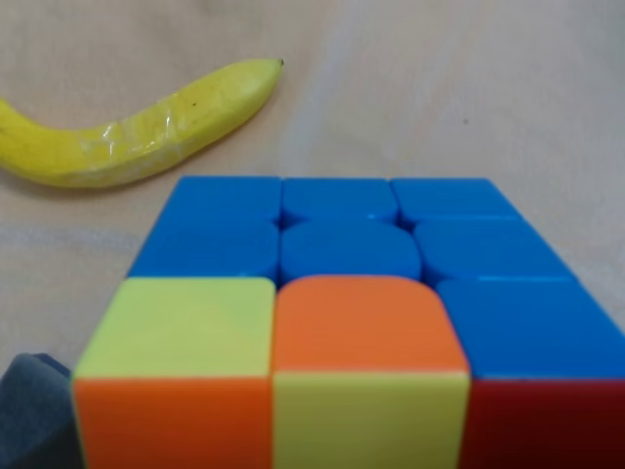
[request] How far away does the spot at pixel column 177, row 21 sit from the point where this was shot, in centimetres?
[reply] The camera is 37.9 cm from the spot at pixel column 177, row 21.
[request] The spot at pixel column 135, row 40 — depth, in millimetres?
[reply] 382 mm or so.
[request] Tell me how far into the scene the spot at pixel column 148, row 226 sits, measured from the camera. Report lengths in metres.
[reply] Estimated at 0.362 m.
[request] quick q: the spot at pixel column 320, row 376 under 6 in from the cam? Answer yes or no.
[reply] Yes
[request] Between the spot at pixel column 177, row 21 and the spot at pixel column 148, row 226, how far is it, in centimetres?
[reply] Around 13.2 cm.
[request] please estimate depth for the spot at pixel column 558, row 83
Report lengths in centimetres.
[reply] Roughly 34.0 cm.
